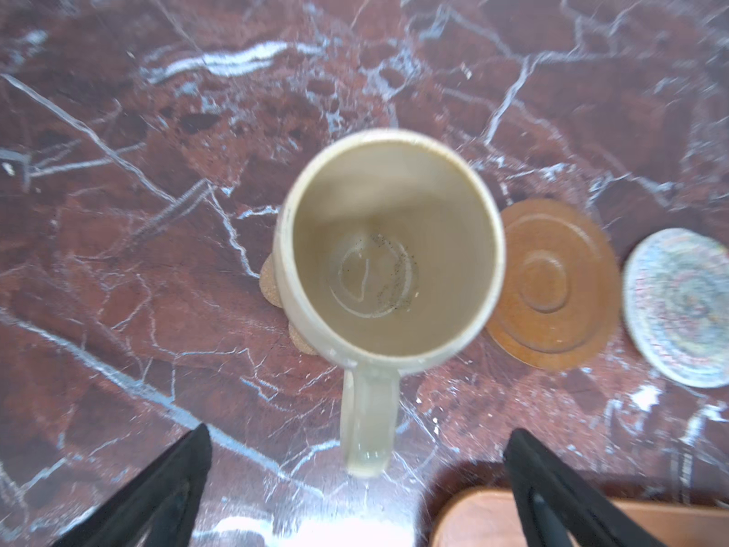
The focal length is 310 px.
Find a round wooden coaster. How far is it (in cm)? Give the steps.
Pixel: (551, 323)
Edges: (546, 369), (567, 205)
Apparent size = sqrt((567 - 546)^2 + (369 - 205)^2) = 165 px
Real size: about 10.8 cm
Distance = focal length * real size / apparent size = 310 * 10.8 / 165 = 20.3 cm
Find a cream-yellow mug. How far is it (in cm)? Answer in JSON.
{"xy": [390, 234], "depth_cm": 19.3}
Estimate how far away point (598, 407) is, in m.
0.211
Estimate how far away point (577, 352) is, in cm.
20.4
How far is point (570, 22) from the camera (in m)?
0.255
